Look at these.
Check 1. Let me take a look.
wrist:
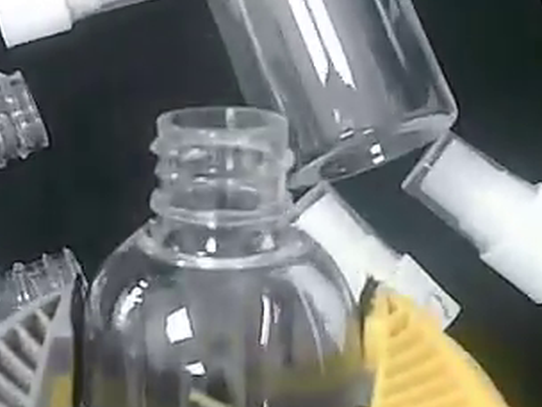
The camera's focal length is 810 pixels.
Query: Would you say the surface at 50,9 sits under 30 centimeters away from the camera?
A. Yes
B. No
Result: A. Yes
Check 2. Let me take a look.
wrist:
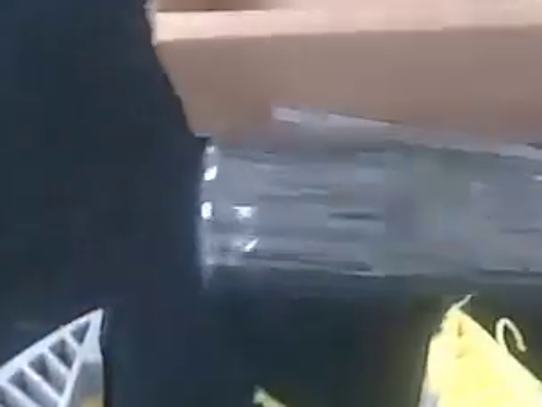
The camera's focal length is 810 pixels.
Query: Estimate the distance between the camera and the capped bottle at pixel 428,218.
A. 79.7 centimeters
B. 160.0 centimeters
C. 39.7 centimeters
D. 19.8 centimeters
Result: D. 19.8 centimeters
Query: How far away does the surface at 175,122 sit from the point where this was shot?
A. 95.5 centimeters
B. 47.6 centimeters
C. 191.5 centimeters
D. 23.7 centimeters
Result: D. 23.7 centimeters
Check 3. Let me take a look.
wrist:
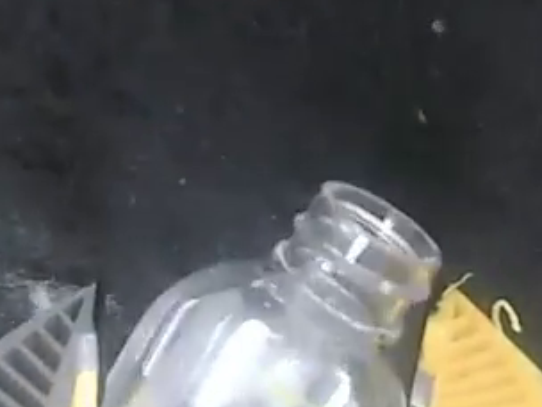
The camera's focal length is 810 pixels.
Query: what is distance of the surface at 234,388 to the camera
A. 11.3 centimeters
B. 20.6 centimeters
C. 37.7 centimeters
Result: A. 11.3 centimeters
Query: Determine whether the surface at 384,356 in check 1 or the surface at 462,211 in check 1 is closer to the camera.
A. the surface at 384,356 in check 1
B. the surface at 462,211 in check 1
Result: A. the surface at 384,356 in check 1
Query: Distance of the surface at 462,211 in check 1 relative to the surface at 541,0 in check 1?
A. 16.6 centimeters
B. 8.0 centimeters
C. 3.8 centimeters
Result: B. 8.0 centimeters
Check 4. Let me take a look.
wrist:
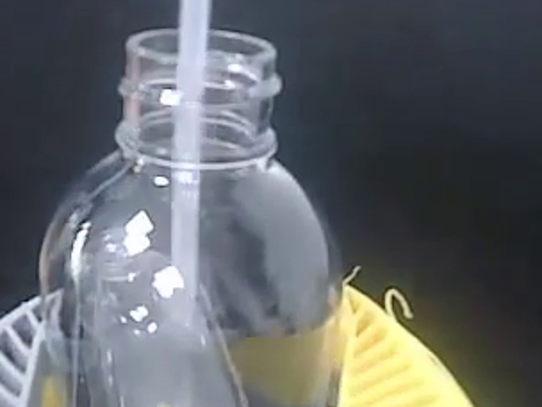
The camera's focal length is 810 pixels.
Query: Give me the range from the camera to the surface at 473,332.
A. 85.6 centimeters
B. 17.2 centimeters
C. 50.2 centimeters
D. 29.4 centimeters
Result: D. 29.4 centimeters
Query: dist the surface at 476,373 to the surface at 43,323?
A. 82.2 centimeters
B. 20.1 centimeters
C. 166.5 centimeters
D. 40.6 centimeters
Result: B. 20.1 centimeters
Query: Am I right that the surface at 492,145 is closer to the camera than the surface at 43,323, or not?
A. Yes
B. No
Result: B. No
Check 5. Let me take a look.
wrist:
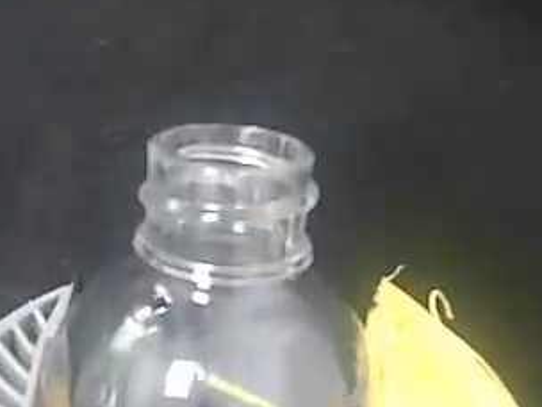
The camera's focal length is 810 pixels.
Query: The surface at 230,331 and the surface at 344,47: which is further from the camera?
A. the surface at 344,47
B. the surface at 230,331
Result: A. the surface at 344,47
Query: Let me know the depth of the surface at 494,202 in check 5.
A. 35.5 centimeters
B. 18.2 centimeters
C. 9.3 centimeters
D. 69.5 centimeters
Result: B. 18.2 centimeters
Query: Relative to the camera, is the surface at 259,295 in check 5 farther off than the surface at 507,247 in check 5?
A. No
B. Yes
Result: A. No
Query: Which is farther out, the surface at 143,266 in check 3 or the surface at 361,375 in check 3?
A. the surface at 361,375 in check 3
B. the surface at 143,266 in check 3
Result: B. the surface at 143,266 in check 3
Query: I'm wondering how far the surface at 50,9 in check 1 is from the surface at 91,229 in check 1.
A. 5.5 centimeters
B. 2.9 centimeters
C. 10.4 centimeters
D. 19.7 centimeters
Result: A. 5.5 centimeters
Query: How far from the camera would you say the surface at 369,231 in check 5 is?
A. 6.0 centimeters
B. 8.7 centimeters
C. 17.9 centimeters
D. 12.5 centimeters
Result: C. 17.9 centimeters
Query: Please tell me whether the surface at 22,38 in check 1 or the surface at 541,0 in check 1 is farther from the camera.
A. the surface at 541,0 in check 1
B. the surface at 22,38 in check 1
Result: A. the surface at 541,0 in check 1
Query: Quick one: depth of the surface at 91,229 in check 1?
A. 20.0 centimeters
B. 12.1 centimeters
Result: A. 20.0 centimeters
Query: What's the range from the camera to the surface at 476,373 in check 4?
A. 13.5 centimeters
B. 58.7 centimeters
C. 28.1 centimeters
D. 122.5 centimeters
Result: C. 28.1 centimeters
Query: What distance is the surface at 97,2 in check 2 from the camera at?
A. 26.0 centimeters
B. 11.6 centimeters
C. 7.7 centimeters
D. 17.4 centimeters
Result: A. 26.0 centimeters
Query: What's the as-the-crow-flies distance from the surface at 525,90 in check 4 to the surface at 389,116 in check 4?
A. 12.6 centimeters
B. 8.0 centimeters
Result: B. 8.0 centimeters
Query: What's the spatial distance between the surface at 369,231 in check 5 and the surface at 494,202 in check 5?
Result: 2.8 centimeters
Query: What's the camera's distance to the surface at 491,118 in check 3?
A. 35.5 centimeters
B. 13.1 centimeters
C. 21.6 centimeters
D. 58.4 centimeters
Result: B. 13.1 centimeters
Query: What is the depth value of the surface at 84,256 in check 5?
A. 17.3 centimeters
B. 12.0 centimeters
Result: A. 17.3 centimeters
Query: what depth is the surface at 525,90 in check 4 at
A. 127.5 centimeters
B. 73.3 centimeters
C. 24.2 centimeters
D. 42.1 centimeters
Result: D. 42.1 centimeters
